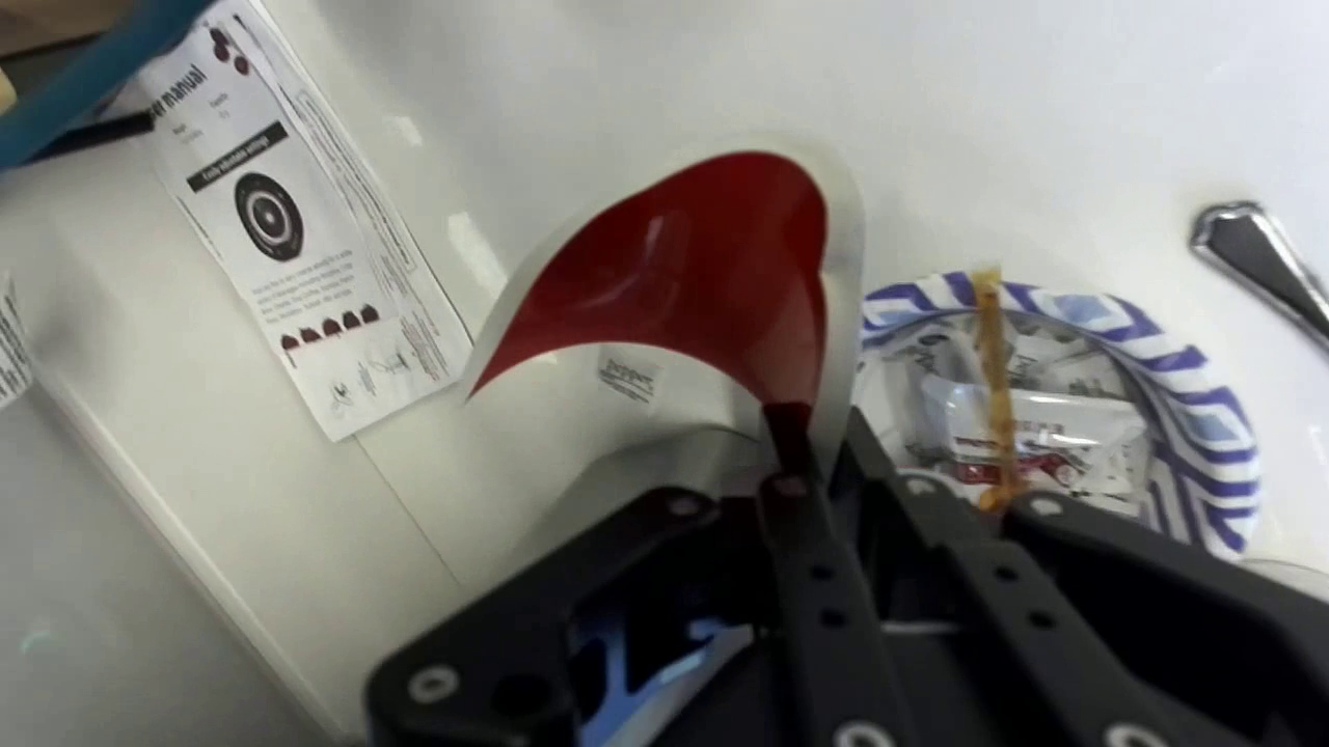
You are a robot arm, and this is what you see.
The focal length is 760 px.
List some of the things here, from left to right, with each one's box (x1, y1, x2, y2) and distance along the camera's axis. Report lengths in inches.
- user manual leaflet: [129, 2, 470, 440], 14.6 in
- blue patterned bowl: [862, 272, 1262, 559], 8.8 in
- condiment packet: [891, 322, 981, 382], 9.6 in
- condiment packet: [921, 374, 1145, 492], 9.2 in
- brown wooden stick: [971, 268, 1025, 511], 8.5 in
- condiment packet: [1007, 329, 1079, 390], 8.9 in
- condiment packet: [1031, 352, 1130, 399], 8.8 in
- metal utensil handle: [1191, 201, 1329, 352], 8.5 in

